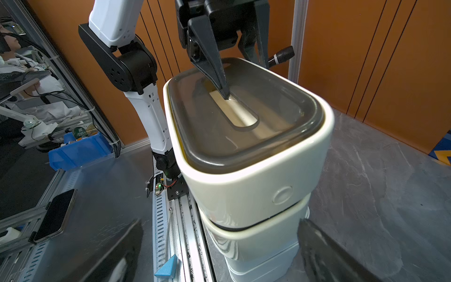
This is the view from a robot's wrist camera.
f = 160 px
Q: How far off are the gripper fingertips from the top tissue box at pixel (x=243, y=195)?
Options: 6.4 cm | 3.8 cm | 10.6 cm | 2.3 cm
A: 2.3 cm
